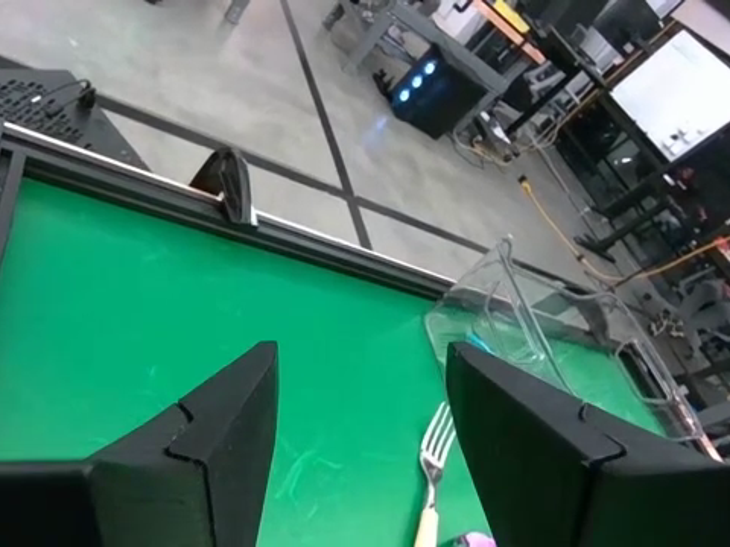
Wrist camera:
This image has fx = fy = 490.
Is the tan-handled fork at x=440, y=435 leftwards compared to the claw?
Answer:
No.
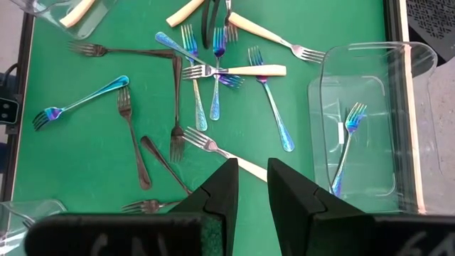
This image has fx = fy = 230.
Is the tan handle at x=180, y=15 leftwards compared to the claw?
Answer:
Yes.
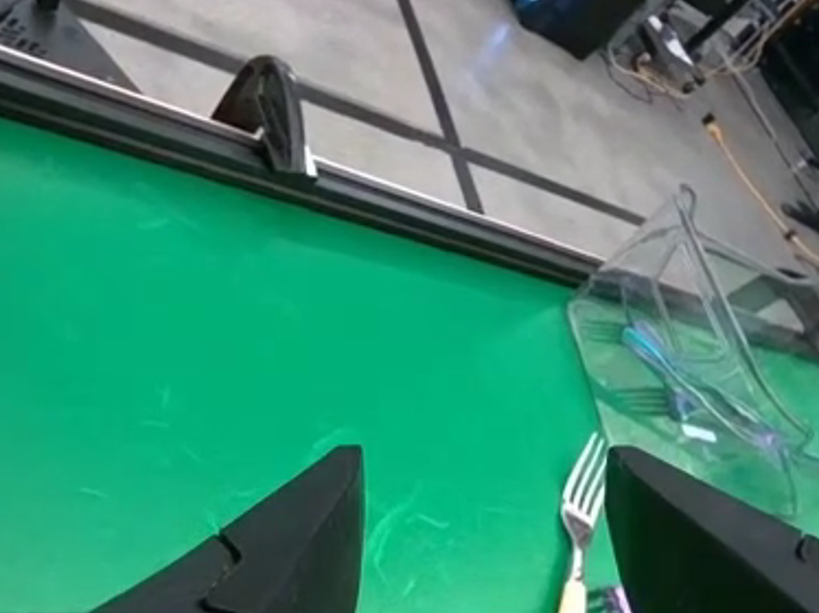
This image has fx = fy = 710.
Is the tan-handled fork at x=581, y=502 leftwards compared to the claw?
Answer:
No.
